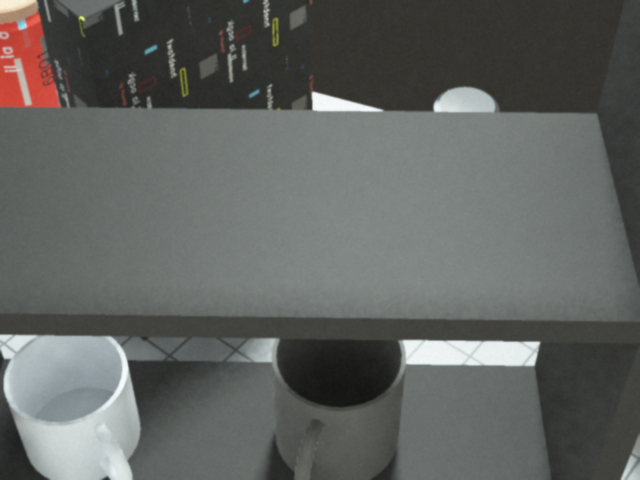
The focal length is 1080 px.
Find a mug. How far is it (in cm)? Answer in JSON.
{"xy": [70, 394], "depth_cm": 82.0}
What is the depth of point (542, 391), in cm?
81.2
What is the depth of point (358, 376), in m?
0.82
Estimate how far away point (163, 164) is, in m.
0.62
